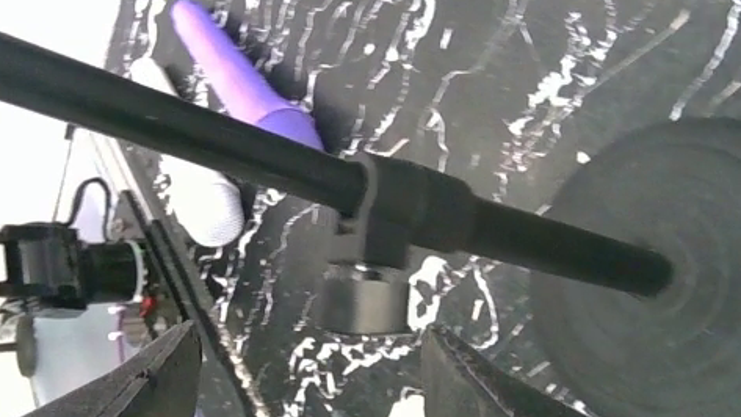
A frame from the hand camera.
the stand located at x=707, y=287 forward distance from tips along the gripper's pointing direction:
1.8 in
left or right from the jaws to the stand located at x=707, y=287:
right
